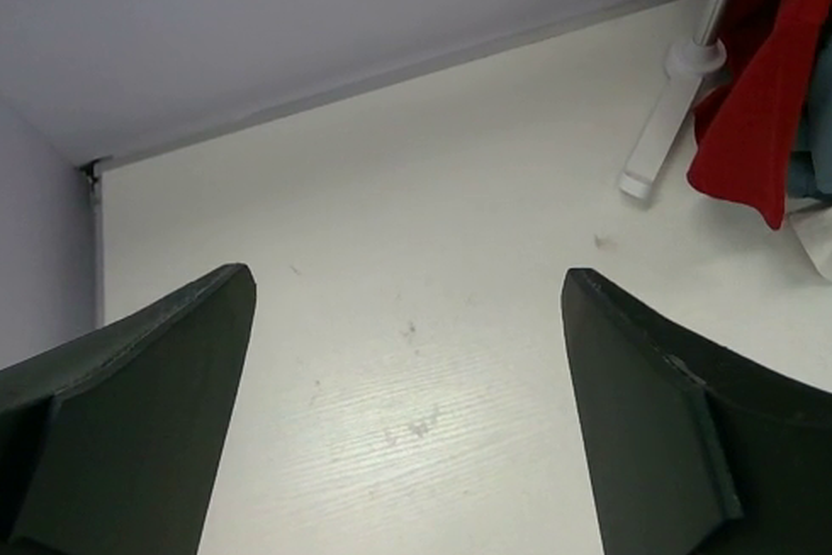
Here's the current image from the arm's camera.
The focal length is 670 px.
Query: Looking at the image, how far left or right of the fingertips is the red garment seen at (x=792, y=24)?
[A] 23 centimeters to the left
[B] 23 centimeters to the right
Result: B
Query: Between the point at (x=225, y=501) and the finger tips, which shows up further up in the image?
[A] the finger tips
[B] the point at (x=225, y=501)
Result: A
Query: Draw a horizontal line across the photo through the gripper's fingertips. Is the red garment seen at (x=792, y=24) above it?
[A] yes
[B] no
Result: A
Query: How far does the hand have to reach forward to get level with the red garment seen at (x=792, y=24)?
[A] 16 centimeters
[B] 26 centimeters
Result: B
